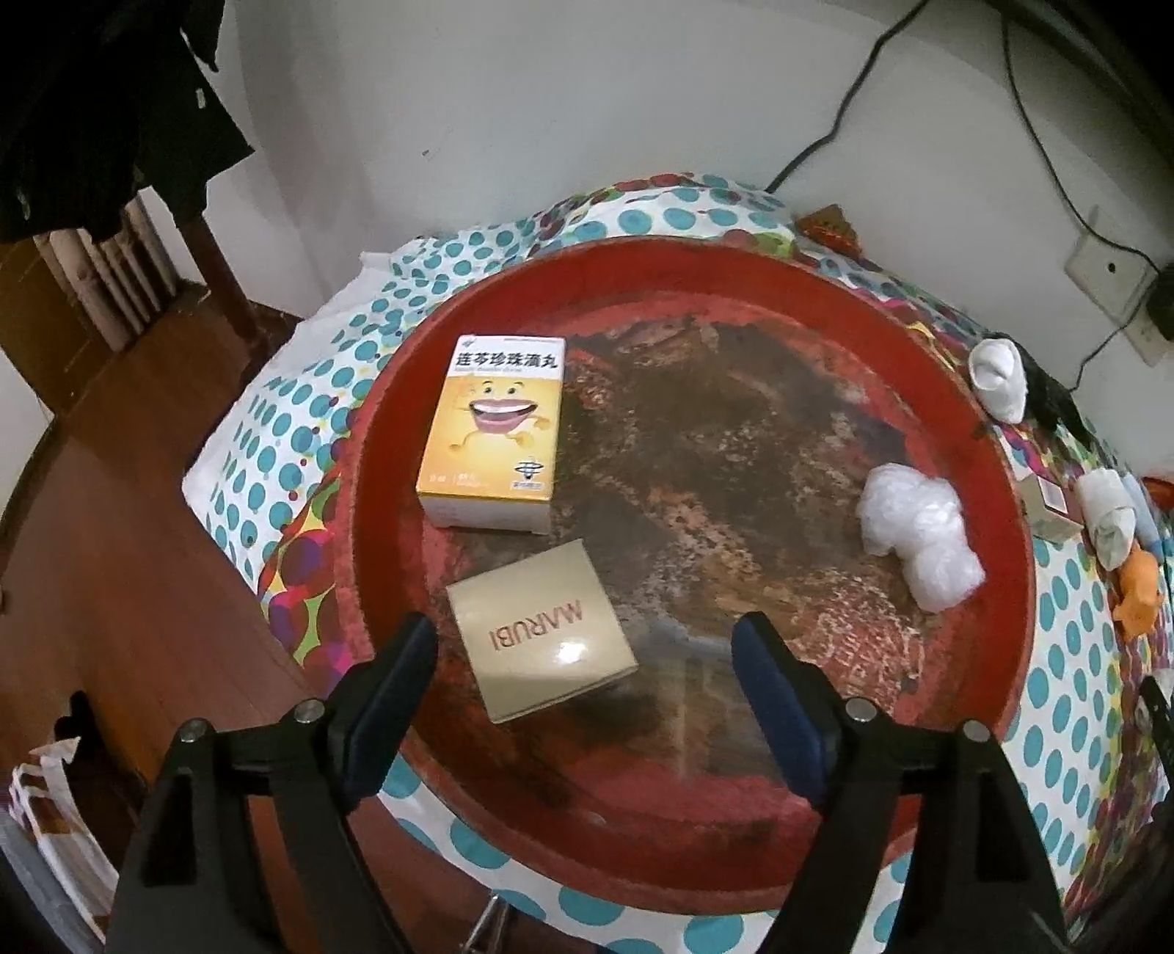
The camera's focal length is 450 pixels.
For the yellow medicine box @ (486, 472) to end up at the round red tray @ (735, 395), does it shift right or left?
right
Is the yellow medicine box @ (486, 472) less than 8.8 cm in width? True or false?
True.
